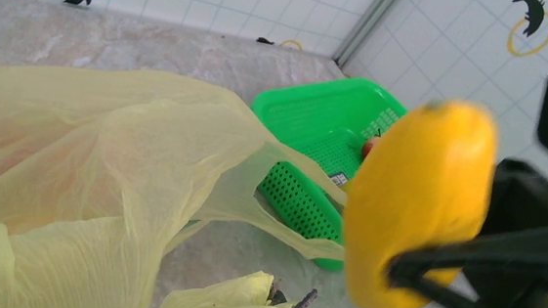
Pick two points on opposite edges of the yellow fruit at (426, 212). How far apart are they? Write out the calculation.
Actual size ~ 5.5 cm
Opposite edges: (361, 165), (465, 240)
Apparent size = sqrt((465 - 361)**2 + (240 - 165)**2) = 128 px
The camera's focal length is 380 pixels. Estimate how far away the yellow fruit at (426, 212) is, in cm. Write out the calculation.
Depth = focal length * actual size / apparent size = 380 * 5.5 / 128 = 16.3 cm
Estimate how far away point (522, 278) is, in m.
0.176
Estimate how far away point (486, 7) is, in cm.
73.4
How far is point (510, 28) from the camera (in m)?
0.706
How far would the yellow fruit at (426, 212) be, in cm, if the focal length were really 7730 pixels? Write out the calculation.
Depth = focal length * actual size / apparent size = 7730 * 5.5 / 128 = 332.1 cm
